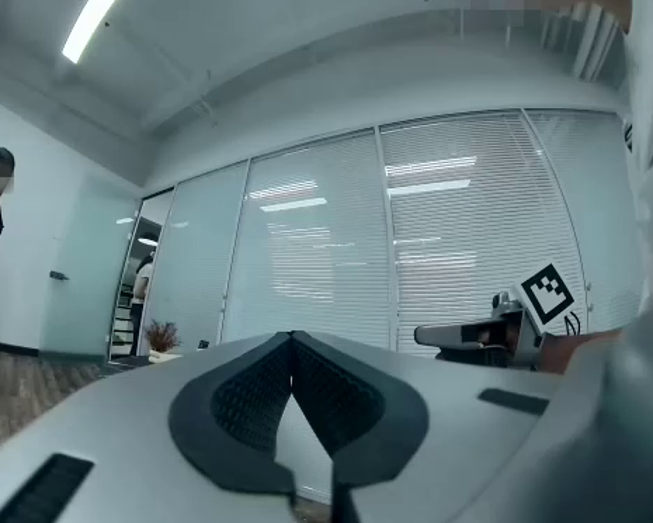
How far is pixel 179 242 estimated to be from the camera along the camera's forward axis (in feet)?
5.59

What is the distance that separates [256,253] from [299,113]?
1.30m

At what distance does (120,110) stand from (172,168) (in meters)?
1.35

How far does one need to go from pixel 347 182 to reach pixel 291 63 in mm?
1717

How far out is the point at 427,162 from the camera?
3.890ft

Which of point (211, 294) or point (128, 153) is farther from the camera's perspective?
point (128, 153)

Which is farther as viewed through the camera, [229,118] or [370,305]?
[229,118]

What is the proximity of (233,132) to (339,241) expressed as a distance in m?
1.68

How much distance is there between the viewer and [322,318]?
119.8cm

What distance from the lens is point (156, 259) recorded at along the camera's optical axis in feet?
5.80

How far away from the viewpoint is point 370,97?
1.41 metres

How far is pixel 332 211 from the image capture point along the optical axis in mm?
1318

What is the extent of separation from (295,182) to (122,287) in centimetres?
271.4

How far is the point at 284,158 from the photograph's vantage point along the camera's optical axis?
1536 millimetres

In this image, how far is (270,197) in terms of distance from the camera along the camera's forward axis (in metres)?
1.49

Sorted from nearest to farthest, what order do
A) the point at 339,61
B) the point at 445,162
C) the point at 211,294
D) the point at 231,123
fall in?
1. the point at 445,162
2. the point at 211,294
3. the point at 339,61
4. the point at 231,123

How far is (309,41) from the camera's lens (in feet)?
4.41

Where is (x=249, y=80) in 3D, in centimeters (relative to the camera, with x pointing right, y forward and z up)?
(-83.5, 183.3, 209.9)

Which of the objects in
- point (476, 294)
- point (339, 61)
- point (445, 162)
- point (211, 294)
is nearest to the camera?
point (476, 294)

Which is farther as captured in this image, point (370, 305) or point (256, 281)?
point (256, 281)

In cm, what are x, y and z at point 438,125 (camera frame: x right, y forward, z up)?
(78.4, 119.8, 86.7)

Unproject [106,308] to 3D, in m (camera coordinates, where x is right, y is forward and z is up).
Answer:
(-2.711, 1.831, -0.714)

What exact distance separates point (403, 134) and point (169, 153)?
115.45 inches
